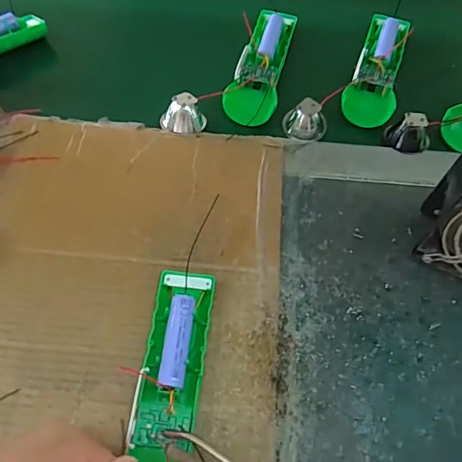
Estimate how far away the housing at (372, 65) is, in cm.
47.8
